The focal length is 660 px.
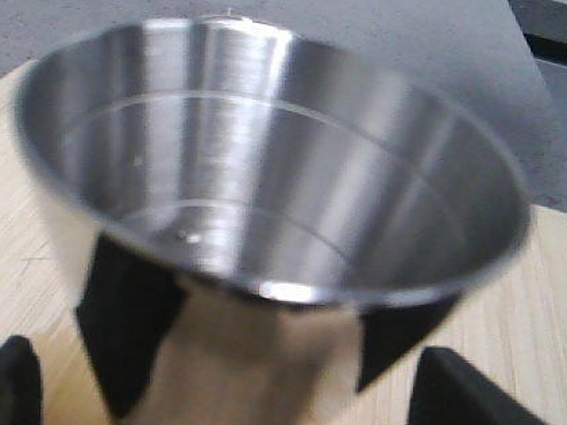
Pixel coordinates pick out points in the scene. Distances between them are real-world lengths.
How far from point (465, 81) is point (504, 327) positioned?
0.266 m

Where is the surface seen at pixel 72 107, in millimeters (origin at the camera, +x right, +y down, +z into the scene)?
(-32, -16, 99)

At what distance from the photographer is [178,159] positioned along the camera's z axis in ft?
0.412

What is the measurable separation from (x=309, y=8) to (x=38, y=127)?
0.454m

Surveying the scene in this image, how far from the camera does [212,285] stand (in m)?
0.067

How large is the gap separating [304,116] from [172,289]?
0.213 ft

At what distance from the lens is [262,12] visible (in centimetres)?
48.6

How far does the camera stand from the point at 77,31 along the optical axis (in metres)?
0.387

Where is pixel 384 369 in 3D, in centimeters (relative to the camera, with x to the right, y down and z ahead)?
(1.4, 2.2, 9.5)

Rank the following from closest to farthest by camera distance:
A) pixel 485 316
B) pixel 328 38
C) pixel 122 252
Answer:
pixel 122 252
pixel 485 316
pixel 328 38

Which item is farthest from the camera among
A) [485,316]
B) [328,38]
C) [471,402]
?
[328,38]

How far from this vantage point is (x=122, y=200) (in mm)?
119

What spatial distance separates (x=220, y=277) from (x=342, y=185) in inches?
2.60

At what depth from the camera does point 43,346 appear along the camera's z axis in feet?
0.580

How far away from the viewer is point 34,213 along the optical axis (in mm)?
219

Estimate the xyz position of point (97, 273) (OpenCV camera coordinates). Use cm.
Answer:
(-2.1, 0.7, 7.5)

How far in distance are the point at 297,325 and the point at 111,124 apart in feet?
0.180

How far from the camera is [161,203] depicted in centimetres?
12.8

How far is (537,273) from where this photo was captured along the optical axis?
0.261m

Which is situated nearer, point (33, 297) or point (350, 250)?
point (350, 250)

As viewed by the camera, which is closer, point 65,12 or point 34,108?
point 34,108

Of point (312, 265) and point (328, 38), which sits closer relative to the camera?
point (312, 265)

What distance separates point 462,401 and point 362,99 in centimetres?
5.4
